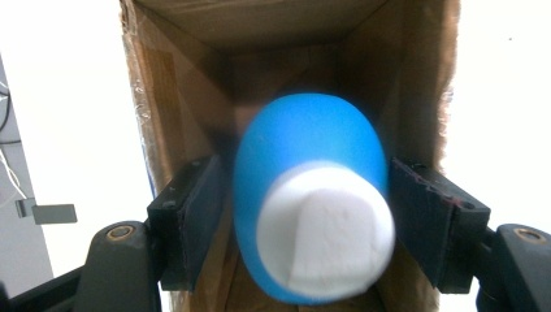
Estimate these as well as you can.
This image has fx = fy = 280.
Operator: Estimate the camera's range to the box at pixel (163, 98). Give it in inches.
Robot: 3.9 inches
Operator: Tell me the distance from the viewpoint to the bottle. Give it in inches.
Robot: 2.3 inches
